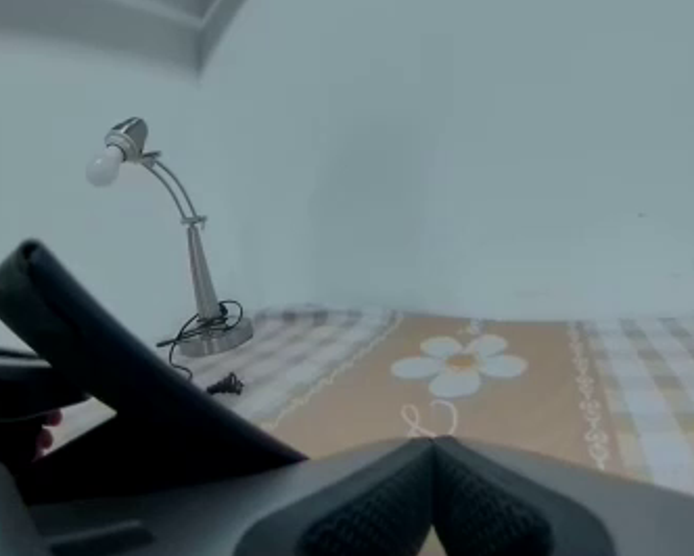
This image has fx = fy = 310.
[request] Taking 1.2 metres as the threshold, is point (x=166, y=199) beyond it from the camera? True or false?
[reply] false
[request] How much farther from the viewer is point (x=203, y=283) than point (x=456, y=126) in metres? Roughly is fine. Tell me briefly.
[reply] Taking point (x=456, y=126) as the reference, point (x=203, y=283) is farther away by 0.13 metres.
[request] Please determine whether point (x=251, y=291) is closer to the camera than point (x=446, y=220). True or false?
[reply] false
